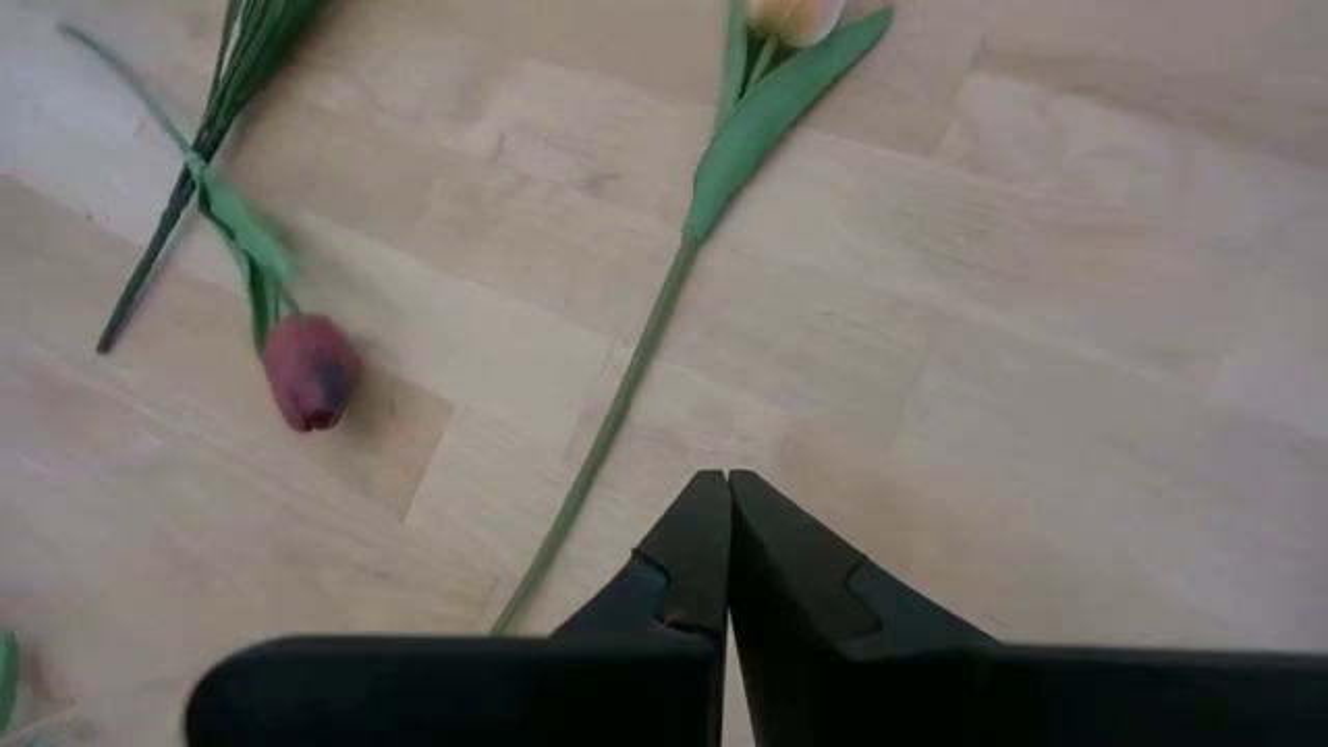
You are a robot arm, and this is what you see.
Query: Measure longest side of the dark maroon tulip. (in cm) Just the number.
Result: 4.4
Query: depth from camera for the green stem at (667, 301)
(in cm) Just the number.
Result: 23.7
